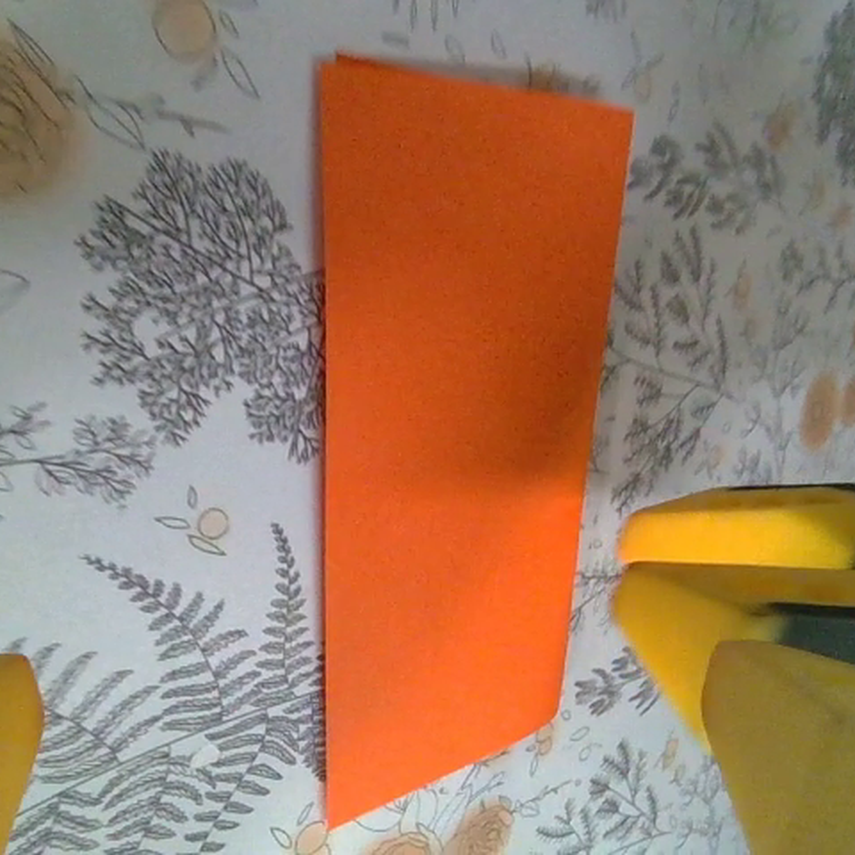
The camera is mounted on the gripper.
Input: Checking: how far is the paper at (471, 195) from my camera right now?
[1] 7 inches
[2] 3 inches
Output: [1] 7 inches
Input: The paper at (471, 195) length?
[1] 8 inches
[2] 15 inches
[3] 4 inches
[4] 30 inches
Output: [1] 8 inches
